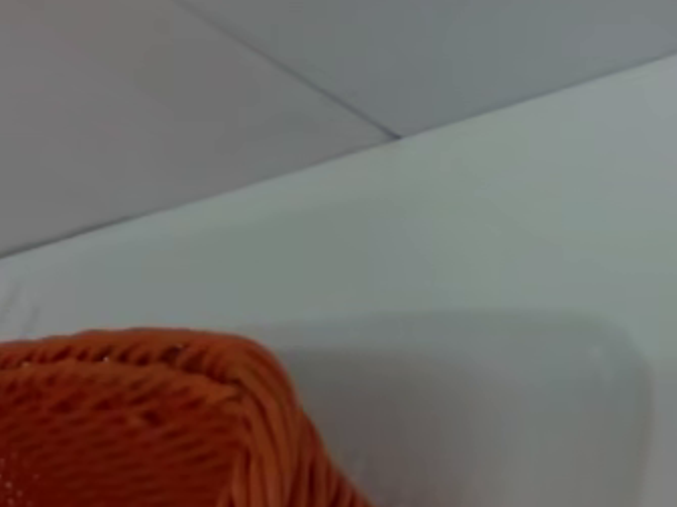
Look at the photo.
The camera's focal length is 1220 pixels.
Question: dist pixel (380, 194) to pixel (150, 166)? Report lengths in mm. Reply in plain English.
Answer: It's about 115 mm.

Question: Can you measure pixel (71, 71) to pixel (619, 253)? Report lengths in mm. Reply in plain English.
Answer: I'd say 206 mm.

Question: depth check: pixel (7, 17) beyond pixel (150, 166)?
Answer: No

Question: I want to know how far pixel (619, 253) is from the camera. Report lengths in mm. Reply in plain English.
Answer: 311 mm or so.

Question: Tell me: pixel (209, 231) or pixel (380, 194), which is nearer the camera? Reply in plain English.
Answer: Pixel (380, 194) sits closer.

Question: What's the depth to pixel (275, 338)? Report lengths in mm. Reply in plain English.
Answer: 416 mm, roughly.

